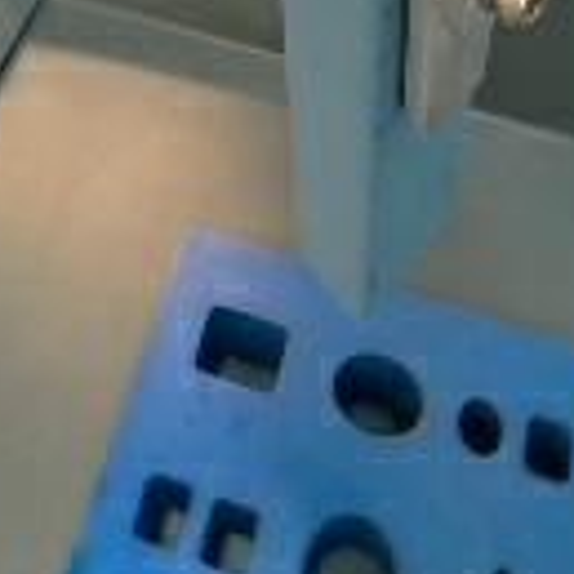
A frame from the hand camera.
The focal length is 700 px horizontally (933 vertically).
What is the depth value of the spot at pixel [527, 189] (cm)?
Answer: 44.1 cm.
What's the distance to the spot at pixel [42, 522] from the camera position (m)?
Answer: 0.386 m.
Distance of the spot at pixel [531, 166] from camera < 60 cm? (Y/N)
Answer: Y.
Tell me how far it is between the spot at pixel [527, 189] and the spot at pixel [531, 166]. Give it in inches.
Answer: 0.6 in.
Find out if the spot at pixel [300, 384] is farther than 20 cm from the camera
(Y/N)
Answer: Y.
